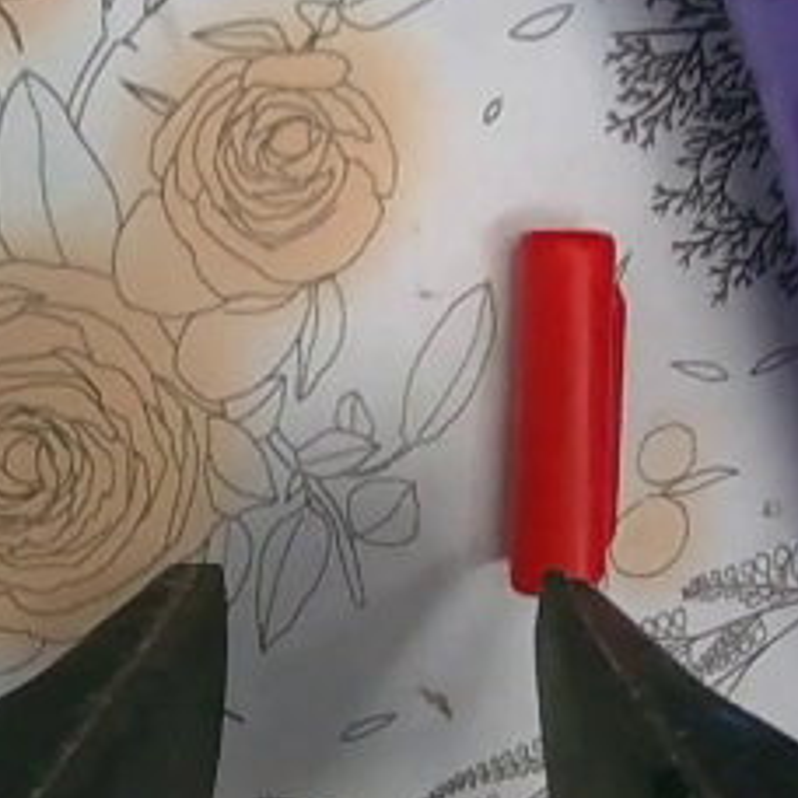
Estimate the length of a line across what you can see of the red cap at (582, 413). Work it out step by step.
Real span ≈ 1.3 cm
Endpoints: (512, 413), (621, 413)
Apparent span = 621 - 512 = 109 px
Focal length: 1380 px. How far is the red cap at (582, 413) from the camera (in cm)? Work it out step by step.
Distance = focal length * real span / apparent span = 1380 * 1.3 / 109 = 16.5 cm
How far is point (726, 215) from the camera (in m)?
0.17
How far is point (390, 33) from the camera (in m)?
0.15
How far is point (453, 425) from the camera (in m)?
0.16
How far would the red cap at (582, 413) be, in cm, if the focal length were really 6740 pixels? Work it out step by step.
Distance = focal length * real span / apparent span = 6740 * 1.3 / 109 = 80.4 cm
